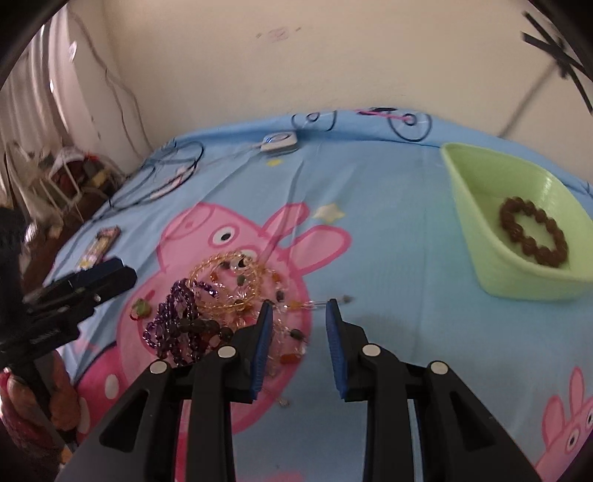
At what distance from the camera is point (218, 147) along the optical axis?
1.372 ft

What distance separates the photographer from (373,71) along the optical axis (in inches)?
10.08

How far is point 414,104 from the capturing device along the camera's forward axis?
0.266 m

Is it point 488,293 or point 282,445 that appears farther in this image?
point 488,293

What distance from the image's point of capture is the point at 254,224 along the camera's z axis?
0.711ft

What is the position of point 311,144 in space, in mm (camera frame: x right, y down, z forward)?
(22, -172, 330)

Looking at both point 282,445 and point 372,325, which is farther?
point 372,325

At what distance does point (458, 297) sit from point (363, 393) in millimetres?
107

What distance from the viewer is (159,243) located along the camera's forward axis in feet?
0.758

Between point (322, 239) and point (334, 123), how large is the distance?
0.237 meters

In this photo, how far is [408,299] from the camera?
0.440 feet

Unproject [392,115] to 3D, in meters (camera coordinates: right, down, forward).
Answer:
(0.143, -0.208, 0.276)

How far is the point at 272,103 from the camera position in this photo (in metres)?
0.366

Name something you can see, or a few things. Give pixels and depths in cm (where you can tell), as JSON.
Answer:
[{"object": "small green-red charm", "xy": [141, 308], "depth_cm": 15.9}, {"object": "green tray", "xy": [478, 230], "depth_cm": 10.6}, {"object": "brown bead bracelet", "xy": [534, 230]}]

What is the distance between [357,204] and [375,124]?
0.589ft

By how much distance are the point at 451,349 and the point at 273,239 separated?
0.161 metres

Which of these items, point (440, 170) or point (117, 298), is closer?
point (117, 298)

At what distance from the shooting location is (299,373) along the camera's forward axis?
0.117 meters
